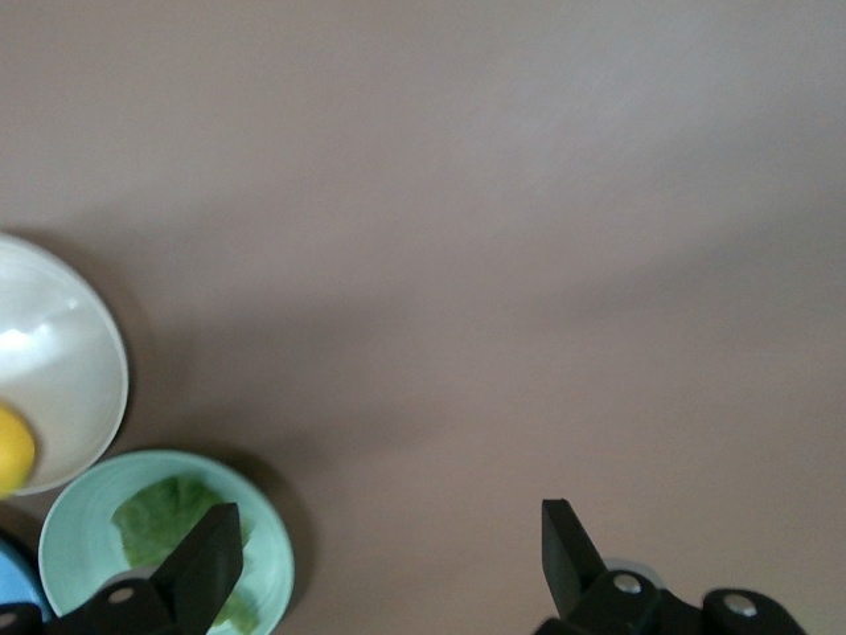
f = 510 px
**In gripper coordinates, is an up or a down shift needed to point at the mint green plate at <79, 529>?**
down

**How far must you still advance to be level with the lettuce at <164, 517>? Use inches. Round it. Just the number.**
9

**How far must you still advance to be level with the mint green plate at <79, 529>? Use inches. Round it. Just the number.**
9

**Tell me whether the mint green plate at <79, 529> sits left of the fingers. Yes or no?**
yes

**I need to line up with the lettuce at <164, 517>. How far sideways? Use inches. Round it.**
8 to the left

